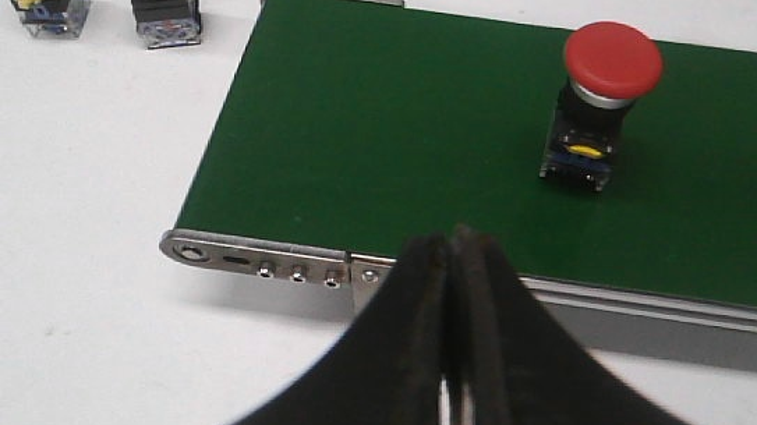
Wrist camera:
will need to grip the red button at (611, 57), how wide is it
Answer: approximately 3.7 centimeters
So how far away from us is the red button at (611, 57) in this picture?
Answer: approximately 26.9 centimeters
